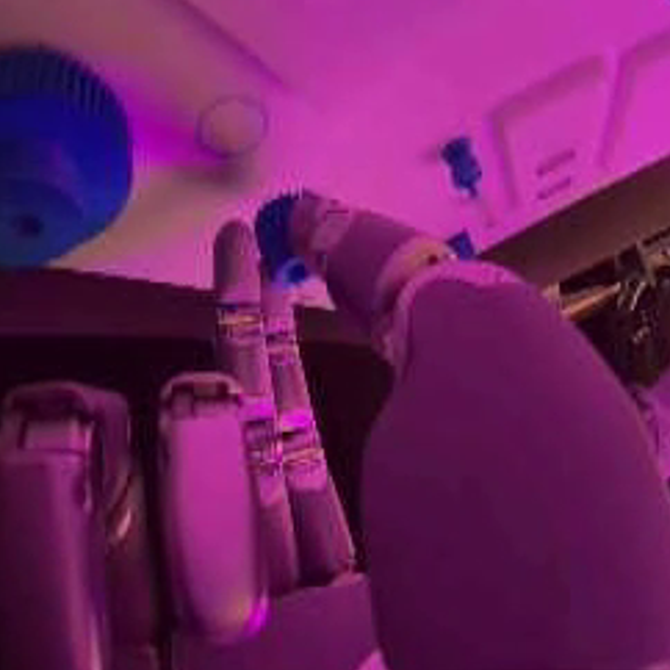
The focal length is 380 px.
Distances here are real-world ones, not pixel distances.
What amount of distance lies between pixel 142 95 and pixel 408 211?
151mm

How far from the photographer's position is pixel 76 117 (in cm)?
7.2

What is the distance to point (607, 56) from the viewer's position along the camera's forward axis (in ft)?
0.387

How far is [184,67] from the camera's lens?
0.087m

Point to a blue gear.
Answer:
(17, 153)

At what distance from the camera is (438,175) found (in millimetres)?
181

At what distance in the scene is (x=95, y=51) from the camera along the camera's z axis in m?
0.071

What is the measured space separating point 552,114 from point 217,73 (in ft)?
0.458

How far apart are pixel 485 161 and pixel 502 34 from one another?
7.9 centimetres

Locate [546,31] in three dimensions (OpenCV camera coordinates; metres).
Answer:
(0.074, -0.089, 0.105)

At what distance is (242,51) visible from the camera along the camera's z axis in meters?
0.090

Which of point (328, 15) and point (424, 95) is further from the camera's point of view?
point (424, 95)

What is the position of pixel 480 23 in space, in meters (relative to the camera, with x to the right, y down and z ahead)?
(0.045, -0.081, 0.099)

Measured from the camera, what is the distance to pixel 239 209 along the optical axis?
0.506 feet

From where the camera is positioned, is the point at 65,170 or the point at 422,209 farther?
the point at 422,209

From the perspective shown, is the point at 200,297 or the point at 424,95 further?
the point at 200,297

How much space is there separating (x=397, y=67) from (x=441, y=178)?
0.267ft

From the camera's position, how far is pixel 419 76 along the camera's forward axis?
0.116 meters
